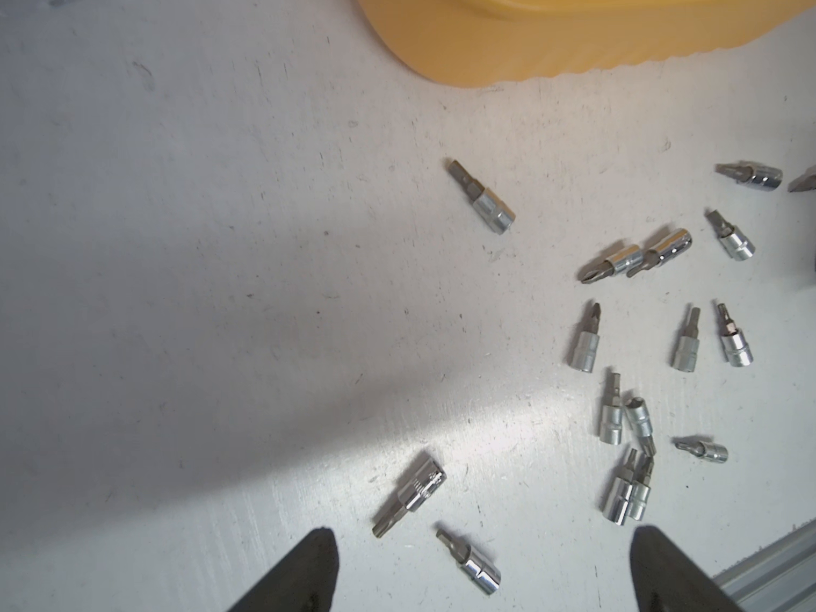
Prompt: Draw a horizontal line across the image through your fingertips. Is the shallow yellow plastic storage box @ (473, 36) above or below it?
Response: Above

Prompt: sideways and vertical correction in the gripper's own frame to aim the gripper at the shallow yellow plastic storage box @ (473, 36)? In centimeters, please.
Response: Right by 0.6 centimetres / up by 11.1 centimetres

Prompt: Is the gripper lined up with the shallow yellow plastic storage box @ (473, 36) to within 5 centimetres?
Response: No

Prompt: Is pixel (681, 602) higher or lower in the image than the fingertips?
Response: Lower

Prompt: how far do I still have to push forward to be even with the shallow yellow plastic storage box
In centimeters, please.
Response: Roughly 7.0 centimetres

